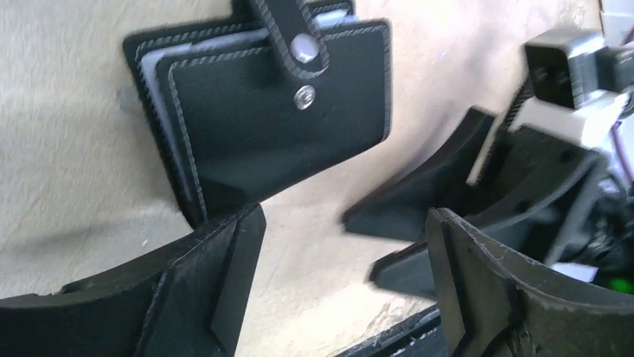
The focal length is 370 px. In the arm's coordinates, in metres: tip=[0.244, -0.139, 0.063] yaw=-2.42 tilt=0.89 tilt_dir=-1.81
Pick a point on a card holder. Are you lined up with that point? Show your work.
Card holder: at (262, 81)
Where the gripper would land if it went straight down: (294, 184)
Offset right in the image: about -0.015 m
Offset up in the image: about 0.050 m
Image right, in the arm's axes = (cos(yaw), sin(yaw)) = (cos(-2.42), sin(-2.42)) = (-0.751, -0.661)
Image up, in the arm's axes = (-sin(yaw), cos(yaw)) = (0.661, -0.751)
Move = offset right * image right + offset up * image up = -0.015 * (-0.751, -0.661) + 0.050 * (0.661, -0.751) = (0.044, -0.028) m
Target = tip + move = (0.244, -0.139) + (0.044, -0.028) = (0.288, -0.167) m
Distance to move = sqrt(0.044^2 + (-0.028)^2) = 0.052 m
Lined up (within 0.02 m)? 0.052 >= 0.02, so no
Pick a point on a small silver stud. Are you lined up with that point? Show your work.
Small silver stud: at (303, 48)
Where the gripper would land if it went straight down: (294, 184)
Offset right in the image: about -0.005 m (measured parallel to the ground, though from here the point appears right of the landing spot)
Offset up in the image: about 0.062 m
Image right, in the arm's axes = (cos(yaw), sin(yaw)) = (cos(-2.42), sin(-2.42)) = (-0.751, -0.661)
Image up, in the arm's axes = (-sin(yaw), cos(yaw)) = (0.661, -0.751)
Move = offset right * image right + offset up * image up = -0.005 * (-0.751, -0.661) + 0.062 * (0.661, -0.751) = (0.045, -0.043) m
Target = tip + move = (0.244, -0.139) + (0.045, -0.043) = (0.289, -0.182) m
Distance to move = sqrt(0.045^2 + (-0.043)^2) = 0.062 m
Lined up (within 0.02 m)? 0.062 >= 0.02, so no
